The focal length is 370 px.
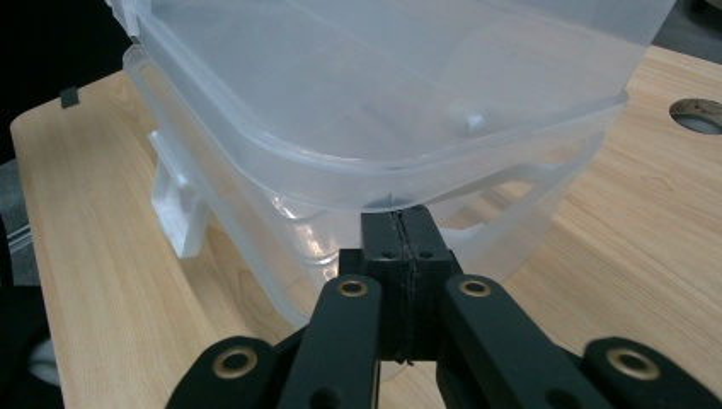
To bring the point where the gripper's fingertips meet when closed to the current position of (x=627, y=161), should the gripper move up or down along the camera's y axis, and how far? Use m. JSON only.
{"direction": "up", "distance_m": 0.044}

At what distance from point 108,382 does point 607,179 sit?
383mm

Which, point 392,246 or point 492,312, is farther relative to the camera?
point 392,246

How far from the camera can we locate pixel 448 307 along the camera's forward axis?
2.80 inches

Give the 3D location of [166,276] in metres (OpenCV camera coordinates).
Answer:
(-0.148, 0.055, 0.281)

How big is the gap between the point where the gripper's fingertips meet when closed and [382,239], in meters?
0.022

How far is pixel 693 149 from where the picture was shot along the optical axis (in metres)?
0.296

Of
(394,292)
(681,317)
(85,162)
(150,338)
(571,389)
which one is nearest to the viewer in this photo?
(571,389)

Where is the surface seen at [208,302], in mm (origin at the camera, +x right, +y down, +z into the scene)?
(-108, 69, 264)

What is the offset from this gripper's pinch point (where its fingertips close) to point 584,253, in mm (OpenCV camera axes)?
(145, 24, 139)

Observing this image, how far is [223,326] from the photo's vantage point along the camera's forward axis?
9.85 inches

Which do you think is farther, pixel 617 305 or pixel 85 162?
pixel 85 162

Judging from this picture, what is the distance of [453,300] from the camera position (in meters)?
0.069

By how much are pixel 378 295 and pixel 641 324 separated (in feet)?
0.742

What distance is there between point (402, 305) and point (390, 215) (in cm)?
3.1

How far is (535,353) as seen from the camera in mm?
55

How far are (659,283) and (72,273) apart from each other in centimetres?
42.5

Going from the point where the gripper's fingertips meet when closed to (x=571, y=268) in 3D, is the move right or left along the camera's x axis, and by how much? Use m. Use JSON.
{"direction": "right", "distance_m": 0.133}

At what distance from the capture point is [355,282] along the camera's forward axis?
0.076 meters

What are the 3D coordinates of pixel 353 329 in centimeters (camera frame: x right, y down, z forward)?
(-0.1, 2.1, 6.1)

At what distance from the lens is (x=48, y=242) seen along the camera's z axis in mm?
319

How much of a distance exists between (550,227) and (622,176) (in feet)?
0.267

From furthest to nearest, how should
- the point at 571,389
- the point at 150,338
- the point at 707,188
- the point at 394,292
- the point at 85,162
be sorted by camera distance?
the point at 85,162
the point at 707,188
the point at 150,338
the point at 394,292
the point at 571,389

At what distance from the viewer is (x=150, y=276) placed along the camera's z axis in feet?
0.928

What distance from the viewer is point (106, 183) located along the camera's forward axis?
0.360 metres

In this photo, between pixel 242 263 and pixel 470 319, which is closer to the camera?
pixel 470 319
